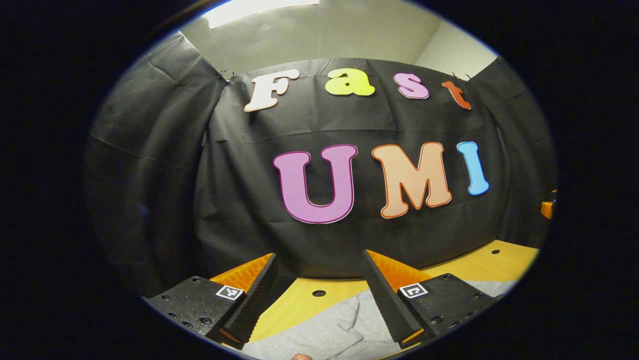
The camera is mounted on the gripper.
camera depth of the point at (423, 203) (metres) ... 0.53
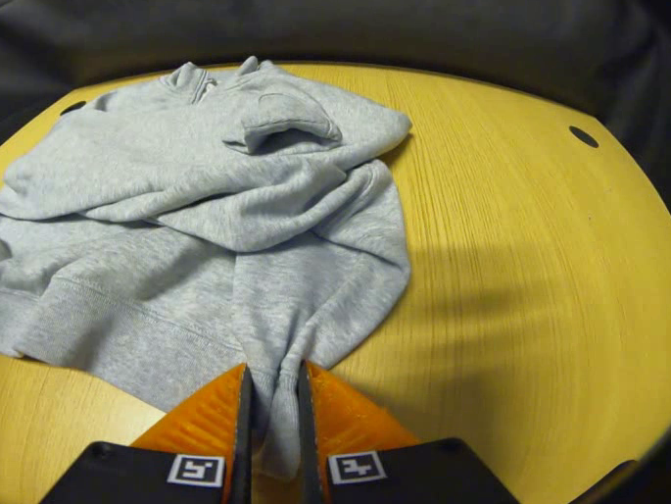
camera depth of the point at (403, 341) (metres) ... 0.16
